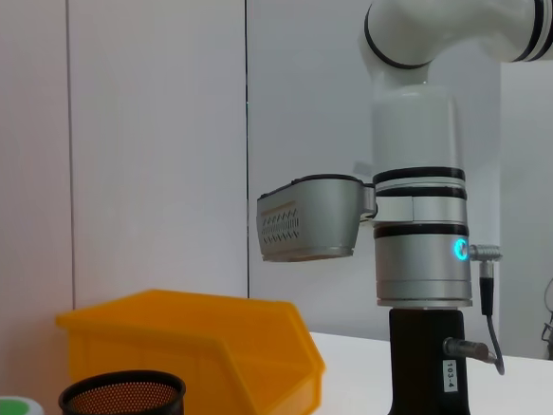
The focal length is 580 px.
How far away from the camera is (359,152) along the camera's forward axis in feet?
3.020

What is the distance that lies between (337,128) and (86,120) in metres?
0.427

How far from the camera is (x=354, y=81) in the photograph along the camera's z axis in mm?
916

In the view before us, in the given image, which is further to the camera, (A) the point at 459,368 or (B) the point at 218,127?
(B) the point at 218,127

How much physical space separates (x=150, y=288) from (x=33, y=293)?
0.187 meters

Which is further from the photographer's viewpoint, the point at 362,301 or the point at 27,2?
the point at 362,301

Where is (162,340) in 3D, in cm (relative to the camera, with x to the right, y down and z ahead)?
(-9.6, 11.2, 48.7)

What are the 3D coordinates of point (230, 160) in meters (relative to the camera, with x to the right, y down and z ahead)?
(-0.074, -0.076, 0.920)

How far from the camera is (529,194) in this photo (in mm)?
2386

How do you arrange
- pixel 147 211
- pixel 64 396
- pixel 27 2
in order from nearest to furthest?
pixel 64 396, pixel 27 2, pixel 147 211

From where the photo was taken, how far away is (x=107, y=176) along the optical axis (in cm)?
66.2

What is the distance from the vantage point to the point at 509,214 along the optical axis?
2.411 metres

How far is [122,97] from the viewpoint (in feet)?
2.245

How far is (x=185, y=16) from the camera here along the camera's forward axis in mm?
800

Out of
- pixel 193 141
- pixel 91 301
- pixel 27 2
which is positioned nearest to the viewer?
pixel 27 2

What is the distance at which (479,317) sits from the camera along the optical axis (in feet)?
2.902

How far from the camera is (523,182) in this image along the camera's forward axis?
2.393 meters

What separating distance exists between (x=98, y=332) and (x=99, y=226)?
166mm

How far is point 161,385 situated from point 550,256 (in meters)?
2.275

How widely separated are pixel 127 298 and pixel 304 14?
1.825 ft

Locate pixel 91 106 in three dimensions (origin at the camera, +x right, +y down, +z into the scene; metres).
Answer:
(-0.204, -0.111, 0.638)

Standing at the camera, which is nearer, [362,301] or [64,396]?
[64,396]

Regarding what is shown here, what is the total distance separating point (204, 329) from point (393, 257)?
0.280 metres
